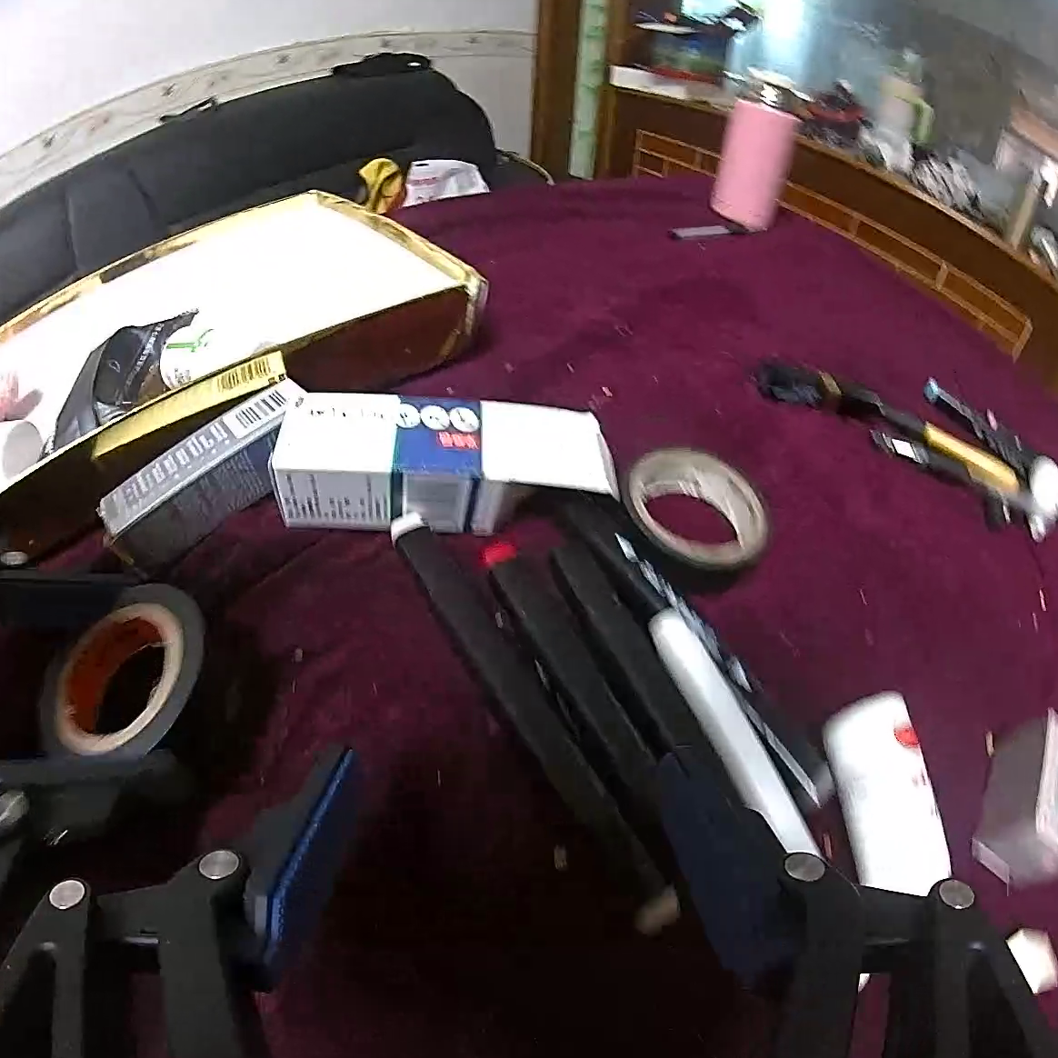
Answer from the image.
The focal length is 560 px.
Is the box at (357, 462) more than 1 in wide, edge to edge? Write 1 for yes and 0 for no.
1
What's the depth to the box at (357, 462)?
About 0.163 m from the camera.
